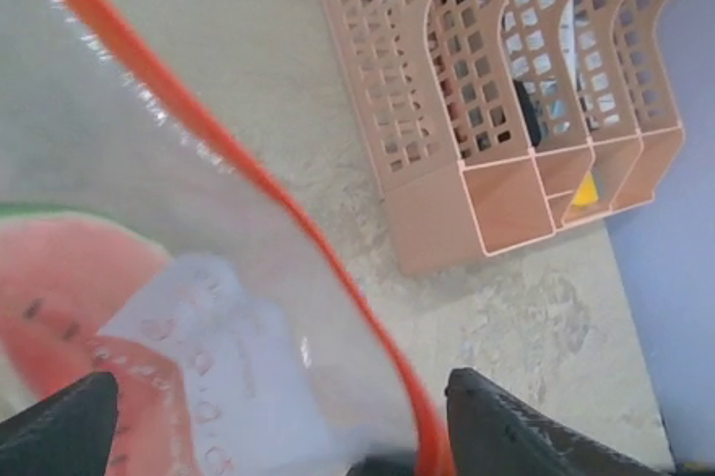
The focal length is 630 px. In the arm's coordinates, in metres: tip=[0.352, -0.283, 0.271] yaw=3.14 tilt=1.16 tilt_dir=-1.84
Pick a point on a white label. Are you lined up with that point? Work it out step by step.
White label: at (262, 434)
Where the gripper would land, going straight down: (65, 418)
Gap right in the image ~ 0.024 m
Gap up in the image ~ -0.011 m
Image right, in the arm's axes = (cos(yaw), sin(yaw)) = (cos(3.14), sin(3.14)) = (-1.000, 0.002)
Image up, in the arm's axes = (-sin(yaw), cos(yaw)) = (-0.002, -1.000)
Move = gap right * image right + gap up * image up = 0.024 * (-1.000, 0.002) + (-0.011) * (-0.002, -1.000) = (-0.024, 0.011) m
New position = tip + move = (0.352, -0.283) + (-0.024, 0.011) = (0.328, -0.272) m
Distance to move = sqrt((-0.024)**2 + 0.011**2) = 0.026 m
Lined up (within 0.02 m)? 0.026 >= 0.02, so no
